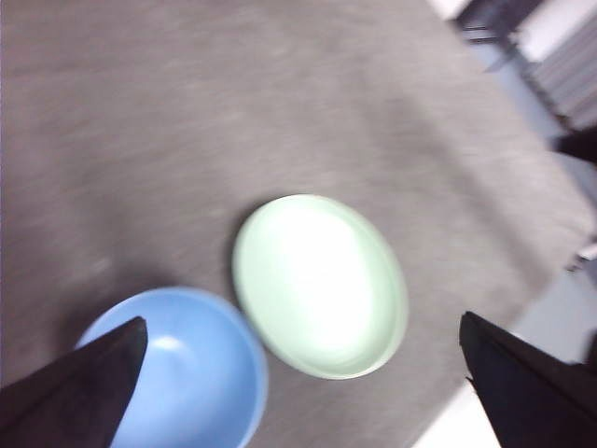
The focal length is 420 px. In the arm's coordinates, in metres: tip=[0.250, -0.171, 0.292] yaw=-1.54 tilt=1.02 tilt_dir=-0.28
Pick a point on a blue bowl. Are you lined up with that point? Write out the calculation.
Blue bowl: at (200, 394)
Going straight down, the gripper lands at: (154, 440)
Gap right in the image ≈ 0.030 m
Gap up in the image ≈ 0.036 m
Image right, in the arm's axes = (cos(yaw), sin(yaw)) = (cos(-1.54), sin(-1.54)) = (0.031, -1.000)
Image up, in the arm's axes = (-sin(yaw), cos(yaw)) = (1.000, 0.031)
Move = gap right · image right + gap up · image up = 0.030 · (0.031, -1.000) + 0.036 · (1.000, 0.031) = (0.037, -0.029) m
Goal = tip + move = (0.250, -0.171) + (0.037, -0.029) = (0.287, -0.200) m
Length of the move = √(0.037² + (-0.029)²) = 0.047 m
Lined up (within 0.02 m)? 0.047 ≥ 0.02, so no
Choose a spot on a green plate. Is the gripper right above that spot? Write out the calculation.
Green plate: at (320, 284)
Going straight down, the gripper lands at: (154, 440)
Gap right in the image ≈ 0.144 m
Gap up in the image ≈ 0.158 m
Image right, in the arm's axes = (cos(yaw), sin(yaw)) = (cos(-1.54), sin(-1.54)) = (0.031, -1.000)
Image up, in the arm's axes = (-sin(yaw), cos(yaw)) = (1.000, 0.031)
Move = gap right · image right + gap up · image up = 0.144 · (0.031, -1.000) + 0.158 · (1.000, 0.031) = (0.162, -0.139) m
Goal = tip + move = (0.250, -0.171) + (0.162, -0.139) = (0.412, -0.310) m
Length of the move = √(0.162² + (-0.139)²) = 0.213 m
Lined up (within 0.02 m)? 0.213 ≥ 0.02, so no
